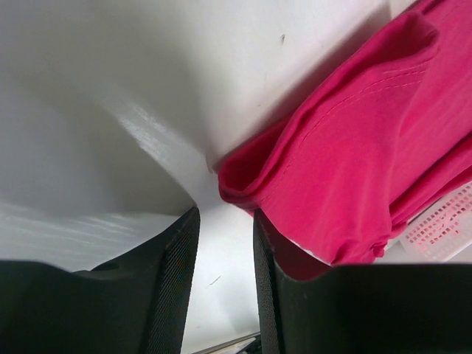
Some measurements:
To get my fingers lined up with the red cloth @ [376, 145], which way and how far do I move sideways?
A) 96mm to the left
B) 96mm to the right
B)
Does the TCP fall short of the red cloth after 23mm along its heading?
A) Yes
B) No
A)
